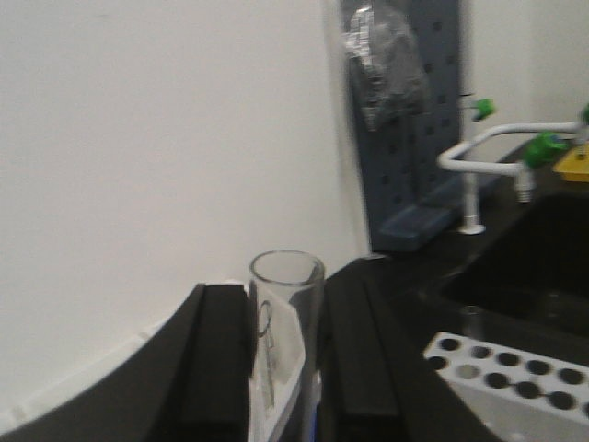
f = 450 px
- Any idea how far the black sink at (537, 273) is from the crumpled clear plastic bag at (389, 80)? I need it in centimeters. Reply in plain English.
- It comes to 60.4 centimetres.
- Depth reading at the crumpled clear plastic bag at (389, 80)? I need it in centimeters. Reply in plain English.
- 81.6 centimetres, roughly.
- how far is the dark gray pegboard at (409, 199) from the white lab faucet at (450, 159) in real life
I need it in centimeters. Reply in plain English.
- Just about 20.1 centimetres.
